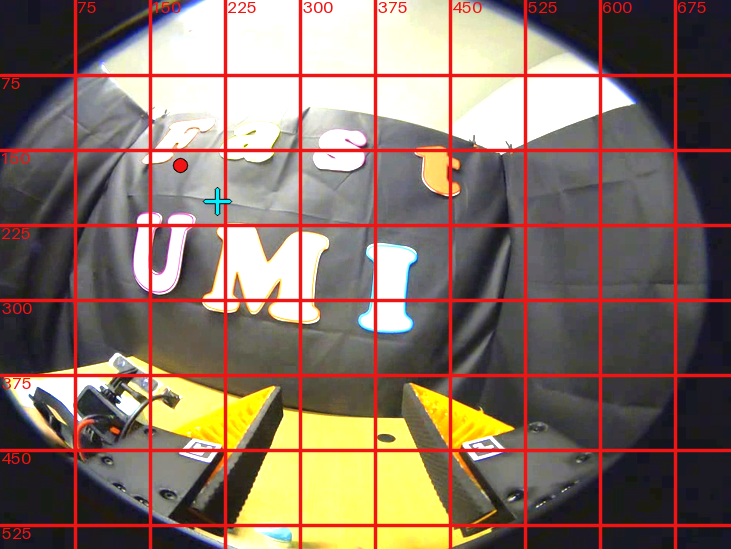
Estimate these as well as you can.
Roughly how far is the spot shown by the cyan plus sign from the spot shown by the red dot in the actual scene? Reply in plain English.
It's about 30.5 centimeters.
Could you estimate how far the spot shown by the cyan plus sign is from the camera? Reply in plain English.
The depth is 65.8 centimeters.
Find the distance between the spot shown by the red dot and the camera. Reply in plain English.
Approximately 65.4 centimeters.
